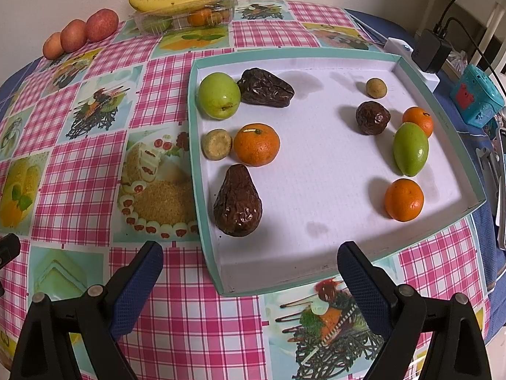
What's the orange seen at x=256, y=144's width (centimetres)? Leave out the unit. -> 3.6
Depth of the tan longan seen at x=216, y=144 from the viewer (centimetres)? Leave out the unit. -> 17.8
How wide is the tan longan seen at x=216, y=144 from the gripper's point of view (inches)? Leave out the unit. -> 1.0
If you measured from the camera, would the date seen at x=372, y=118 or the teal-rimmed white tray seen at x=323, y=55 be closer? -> date
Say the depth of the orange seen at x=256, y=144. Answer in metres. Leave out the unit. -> 0.167
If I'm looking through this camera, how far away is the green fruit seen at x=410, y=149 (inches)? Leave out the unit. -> 6.5
